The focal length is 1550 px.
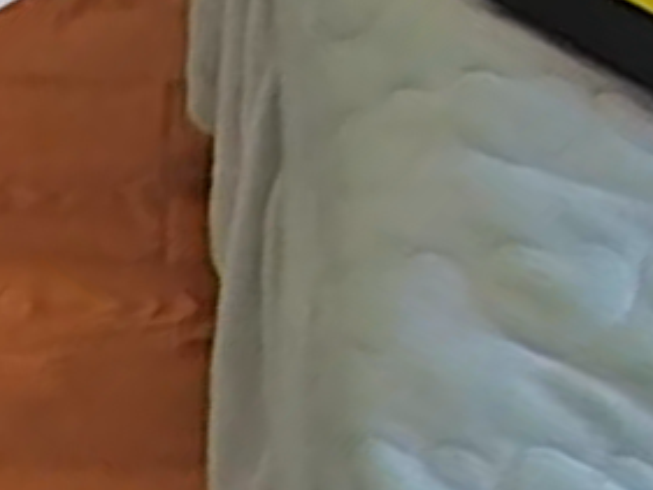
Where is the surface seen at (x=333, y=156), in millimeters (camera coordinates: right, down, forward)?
(2, -27, 480)

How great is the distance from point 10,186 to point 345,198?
21.49 inches

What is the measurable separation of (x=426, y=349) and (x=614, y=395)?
0.050 metres

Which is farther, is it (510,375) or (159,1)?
(159,1)

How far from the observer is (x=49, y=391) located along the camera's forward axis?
0.923 metres

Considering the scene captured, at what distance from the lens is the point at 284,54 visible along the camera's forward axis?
1.754 feet

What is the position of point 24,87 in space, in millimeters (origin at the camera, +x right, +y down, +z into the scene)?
(-218, -114, 1119)

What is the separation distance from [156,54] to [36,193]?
0.482 feet

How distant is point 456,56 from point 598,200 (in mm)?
69

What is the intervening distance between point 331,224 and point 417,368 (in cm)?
8.6

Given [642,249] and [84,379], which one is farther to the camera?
[84,379]

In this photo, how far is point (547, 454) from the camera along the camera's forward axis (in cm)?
39.2

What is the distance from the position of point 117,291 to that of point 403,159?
537mm

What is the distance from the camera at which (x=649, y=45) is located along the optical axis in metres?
0.472

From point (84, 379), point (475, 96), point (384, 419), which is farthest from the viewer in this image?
point (84, 379)

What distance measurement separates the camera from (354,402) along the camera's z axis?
1.346 ft

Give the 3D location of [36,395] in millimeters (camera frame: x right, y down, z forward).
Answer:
(-175, 91, 923)

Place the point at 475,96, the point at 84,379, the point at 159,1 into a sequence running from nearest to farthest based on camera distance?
the point at 475,96 < the point at 84,379 < the point at 159,1

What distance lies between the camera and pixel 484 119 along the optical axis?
463mm

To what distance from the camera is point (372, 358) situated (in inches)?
16.40

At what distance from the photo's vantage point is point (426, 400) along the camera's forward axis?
0.401 m

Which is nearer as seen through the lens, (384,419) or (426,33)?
(384,419)

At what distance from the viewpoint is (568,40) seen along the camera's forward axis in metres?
0.482
